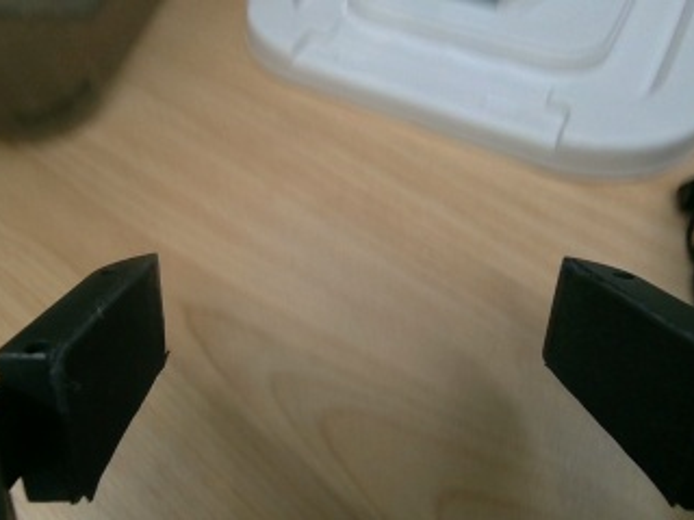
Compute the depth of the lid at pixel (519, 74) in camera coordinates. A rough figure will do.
16 centimetres
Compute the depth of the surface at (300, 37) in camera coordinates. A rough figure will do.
17 centimetres
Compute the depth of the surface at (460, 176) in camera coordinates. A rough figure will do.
15 centimetres
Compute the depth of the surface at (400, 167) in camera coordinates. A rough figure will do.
15 centimetres
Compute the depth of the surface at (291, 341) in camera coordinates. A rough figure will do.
12 centimetres
